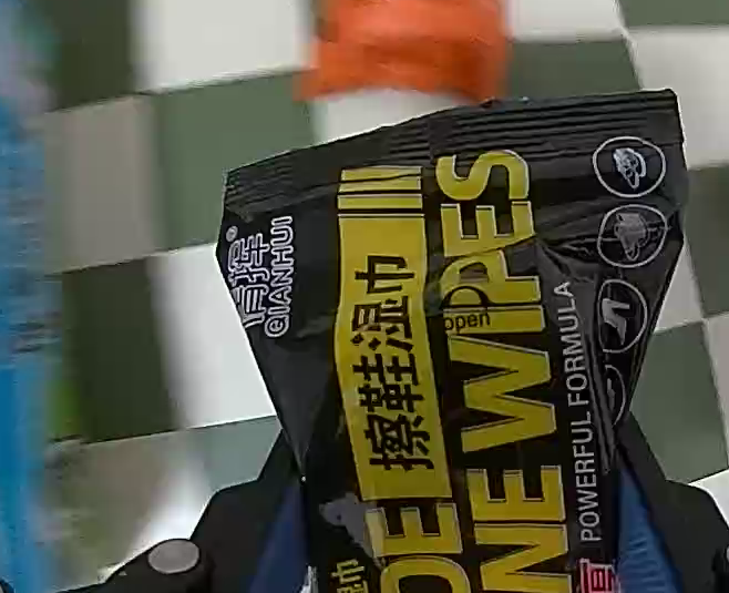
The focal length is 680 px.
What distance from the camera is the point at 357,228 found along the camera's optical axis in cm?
10.0

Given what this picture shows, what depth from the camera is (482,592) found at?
0.317 ft

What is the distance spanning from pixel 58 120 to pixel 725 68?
0.354 meters

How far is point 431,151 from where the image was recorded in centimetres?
9.9

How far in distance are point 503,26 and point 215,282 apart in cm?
17.7

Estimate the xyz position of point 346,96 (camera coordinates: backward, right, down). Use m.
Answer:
(-0.308, -0.010, -0.093)

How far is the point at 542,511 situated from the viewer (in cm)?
9.5

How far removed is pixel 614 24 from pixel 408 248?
0.292 m

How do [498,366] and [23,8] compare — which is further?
[23,8]

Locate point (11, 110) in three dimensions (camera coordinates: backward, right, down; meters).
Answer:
(-0.227, -0.136, -0.067)

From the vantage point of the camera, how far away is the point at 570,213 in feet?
0.310

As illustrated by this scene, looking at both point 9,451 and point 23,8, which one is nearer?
point 9,451

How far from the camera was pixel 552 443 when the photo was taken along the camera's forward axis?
9.5 cm

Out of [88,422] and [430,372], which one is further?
[88,422]

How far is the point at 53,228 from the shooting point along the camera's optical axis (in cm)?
28.9

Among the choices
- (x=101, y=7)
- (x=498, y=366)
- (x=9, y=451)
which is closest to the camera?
(x=498, y=366)

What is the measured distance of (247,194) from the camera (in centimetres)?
10.8

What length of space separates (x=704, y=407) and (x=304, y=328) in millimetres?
271

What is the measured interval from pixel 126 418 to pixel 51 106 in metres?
0.151

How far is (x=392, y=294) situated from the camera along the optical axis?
9.8cm

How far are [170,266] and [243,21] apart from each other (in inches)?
4.84

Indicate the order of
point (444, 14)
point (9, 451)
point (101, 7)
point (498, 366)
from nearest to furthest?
1. point (498, 366)
2. point (9, 451)
3. point (444, 14)
4. point (101, 7)

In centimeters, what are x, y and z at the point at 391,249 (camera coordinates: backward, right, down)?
(-9.8, 0.4, -0.7)
